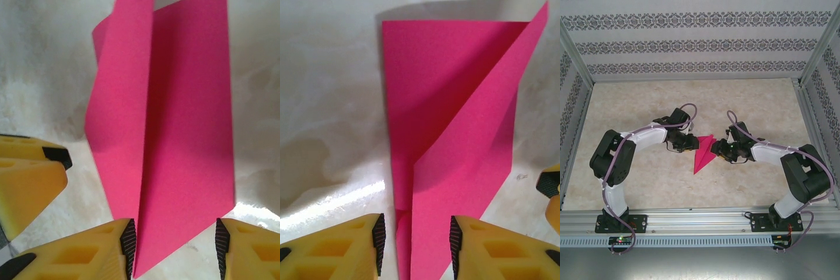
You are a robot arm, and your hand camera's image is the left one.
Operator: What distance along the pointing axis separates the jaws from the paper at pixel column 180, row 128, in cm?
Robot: Close to 4.4 cm.
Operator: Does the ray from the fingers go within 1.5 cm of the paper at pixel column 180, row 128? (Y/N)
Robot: N
